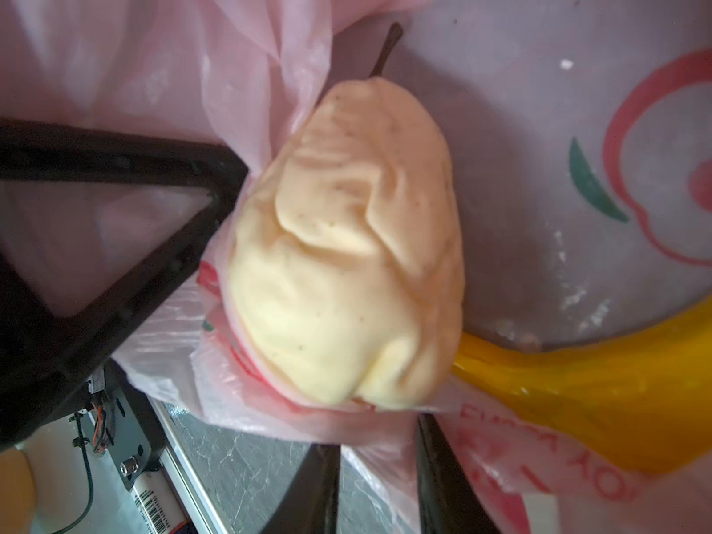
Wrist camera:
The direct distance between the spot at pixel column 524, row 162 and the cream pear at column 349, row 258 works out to 6 centimeters.
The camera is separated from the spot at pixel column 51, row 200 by 7 centimeters.
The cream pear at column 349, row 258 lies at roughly 6 centimeters from the camera.
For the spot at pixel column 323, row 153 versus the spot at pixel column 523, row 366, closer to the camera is the spot at pixel column 323, row 153.
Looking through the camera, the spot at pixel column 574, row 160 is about 8 centimeters away.
